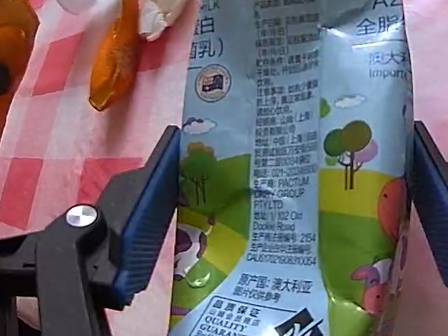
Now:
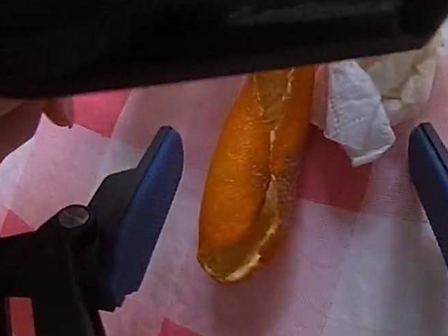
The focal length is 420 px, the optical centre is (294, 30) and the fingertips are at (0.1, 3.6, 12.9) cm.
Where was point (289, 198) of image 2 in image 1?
[124, 61]
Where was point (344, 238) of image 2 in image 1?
[155, 81]
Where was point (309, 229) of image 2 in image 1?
[142, 82]
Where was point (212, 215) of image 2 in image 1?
[93, 77]
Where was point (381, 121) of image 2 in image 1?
[159, 19]
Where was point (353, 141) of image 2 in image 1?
[147, 29]
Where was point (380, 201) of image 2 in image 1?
[169, 59]
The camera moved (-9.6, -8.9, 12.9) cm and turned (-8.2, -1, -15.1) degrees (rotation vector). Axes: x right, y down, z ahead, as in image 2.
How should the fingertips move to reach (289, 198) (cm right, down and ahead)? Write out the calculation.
In image 1: (124, 61)
Lens distortion: significant, but it mostly cancels in the depth
With the camera's turn undone = (124, 61) rotated by (8.2, 1, 15.1) degrees = (137, -43)
Shift in y = -43 − 198 = -241 px
Pixels from centre = -43 − 30 = -73 px
Depth = (focal length × move down − pixels from centre × move ahead) ÷ shift = (420 × (-8.9) − (-73) × 12.9) ÷ (-241) = (-3738 − (-941.7)) ÷ (-241) = -2796.3 ÷ (-241) = 11.6 cm
Right of the camera ≈ -0.2 cm
Down from the camera ≈ 4.9 cm
From the fingertips = (right, down, depth) − fingertips = (-0.2, 4.9, 11.6) − (0.1, 3.6, 12.9) = (-0.3, 1.3, -1.3) cm
Is that point where the fingertips would close? yes
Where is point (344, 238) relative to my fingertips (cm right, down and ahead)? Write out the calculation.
In image 1: (155, 81)
Lens distortion: too large to triangulate
Estimated depth ≈ 11.5 cm
Right of the camera ≈ 1.5 cm
Down from the camera ≈ 6.3 cm
From the fingertips = (right, down, depth) − fingertips = (1.5, 6.3, 11.5) − (0.1, 3.6, 12.9) = (1.4, 2.7, -1.4) cm
Is that point where the fingertips would close? no
